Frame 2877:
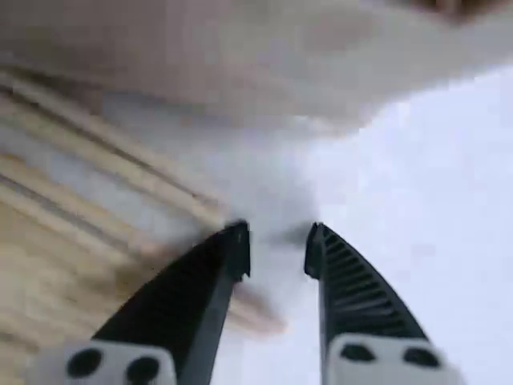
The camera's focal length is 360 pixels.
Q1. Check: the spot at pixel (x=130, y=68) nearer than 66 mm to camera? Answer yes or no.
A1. no

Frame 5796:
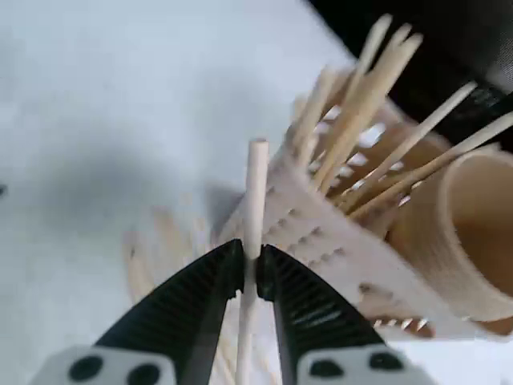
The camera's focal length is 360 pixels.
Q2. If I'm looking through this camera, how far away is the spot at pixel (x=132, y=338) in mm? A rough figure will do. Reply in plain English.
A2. The spot at pixel (x=132, y=338) lies at roughly 85 mm from the camera.

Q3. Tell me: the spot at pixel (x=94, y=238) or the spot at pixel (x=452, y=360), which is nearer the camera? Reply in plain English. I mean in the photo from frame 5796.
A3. Out of the spot at pixel (x=94, y=238) and the spot at pixel (x=452, y=360), closest to the camera is the spot at pixel (x=94, y=238).

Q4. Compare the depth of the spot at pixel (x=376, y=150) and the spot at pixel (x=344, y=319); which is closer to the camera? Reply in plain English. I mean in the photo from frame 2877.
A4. Out of the spot at pixel (x=376, y=150) and the spot at pixel (x=344, y=319), closest to the camera is the spot at pixel (x=344, y=319).

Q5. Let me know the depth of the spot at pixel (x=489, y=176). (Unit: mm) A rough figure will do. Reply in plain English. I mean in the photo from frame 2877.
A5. The z-distance from the camera to the spot at pixel (x=489, y=176) is 144 mm.

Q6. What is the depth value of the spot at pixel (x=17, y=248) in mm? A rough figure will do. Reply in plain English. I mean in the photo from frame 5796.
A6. Judging by eye, the spot at pixel (x=17, y=248) is 246 mm from the camera.

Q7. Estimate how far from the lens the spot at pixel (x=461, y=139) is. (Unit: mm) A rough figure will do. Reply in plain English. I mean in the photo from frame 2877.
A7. The spot at pixel (x=461, y=139) appears at a camera distance of 139 mm.

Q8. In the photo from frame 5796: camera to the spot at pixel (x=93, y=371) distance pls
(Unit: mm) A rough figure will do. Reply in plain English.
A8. The depth at the spot at pixel (x=93, y=371) is 73 mm.

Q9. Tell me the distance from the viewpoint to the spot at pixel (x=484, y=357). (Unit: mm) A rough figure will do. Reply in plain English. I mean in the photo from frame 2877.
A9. The depth at the spot at pixel (x=484, y=357) is 162 mm.

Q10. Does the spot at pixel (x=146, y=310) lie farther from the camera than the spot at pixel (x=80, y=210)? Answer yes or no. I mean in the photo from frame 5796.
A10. no

